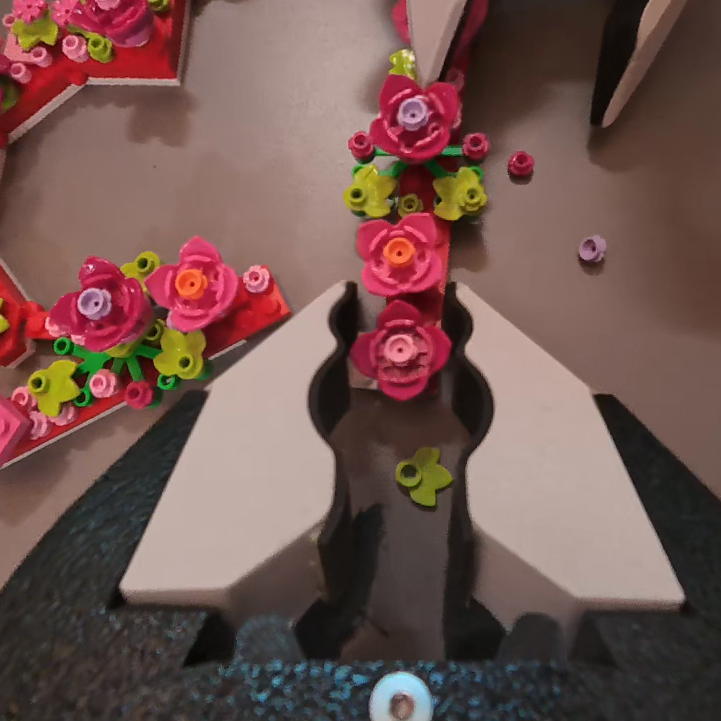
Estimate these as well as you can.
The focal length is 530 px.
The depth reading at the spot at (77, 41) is 163 mm.
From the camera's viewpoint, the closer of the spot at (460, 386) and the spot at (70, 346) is the spot at (460, 386).
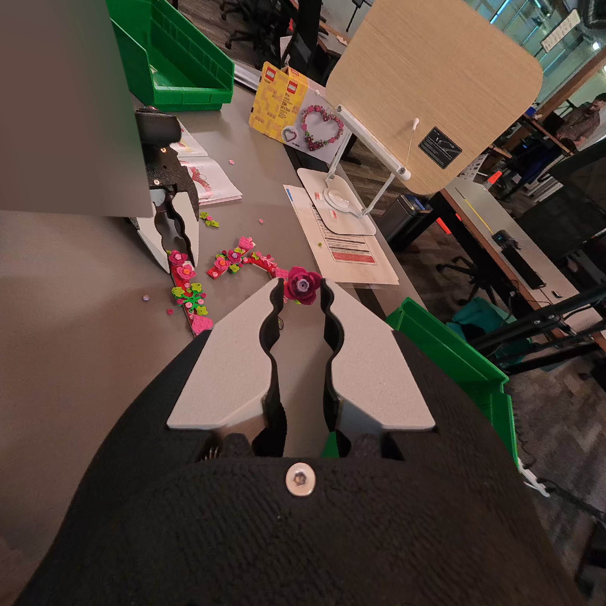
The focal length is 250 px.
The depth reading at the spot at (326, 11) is 3312 mm.
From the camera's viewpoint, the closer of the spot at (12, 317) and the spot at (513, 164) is the spot at (12, 317).
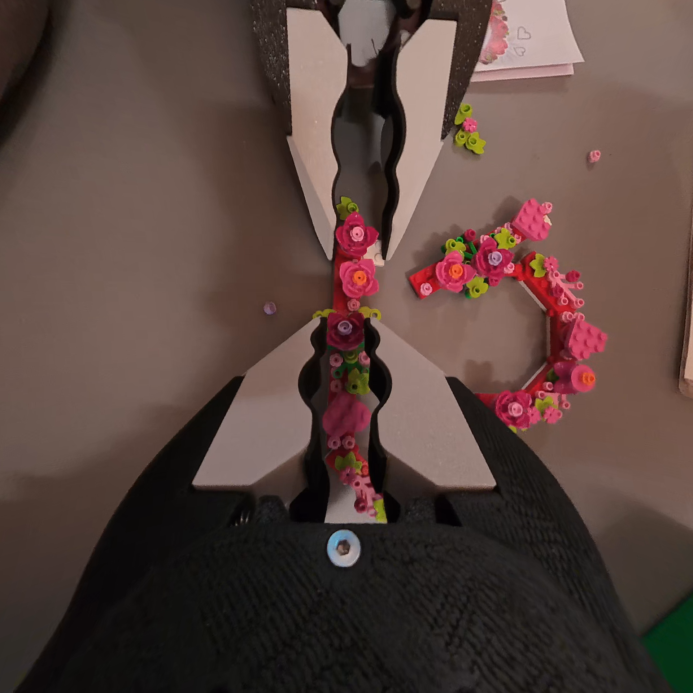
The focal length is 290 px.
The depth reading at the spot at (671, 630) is 185 mm.
